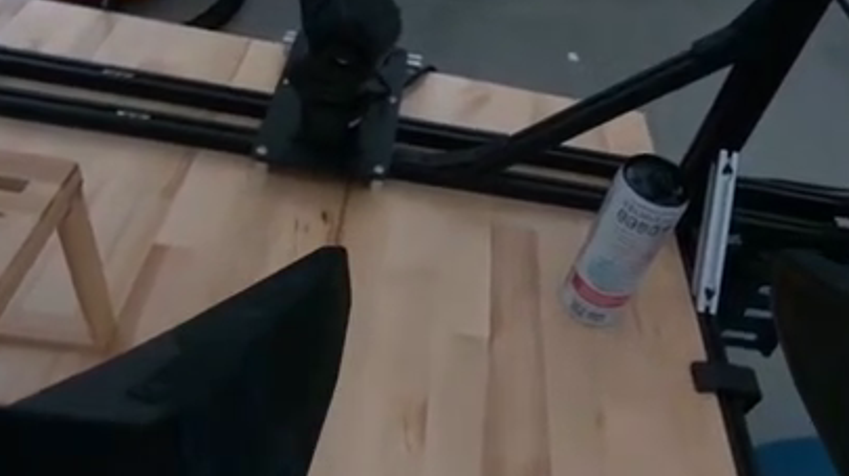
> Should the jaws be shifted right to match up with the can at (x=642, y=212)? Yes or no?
Yes.
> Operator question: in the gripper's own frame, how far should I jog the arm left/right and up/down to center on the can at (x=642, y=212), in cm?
8.3 to the right; 14.7 down
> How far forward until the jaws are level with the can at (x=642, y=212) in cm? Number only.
36.5
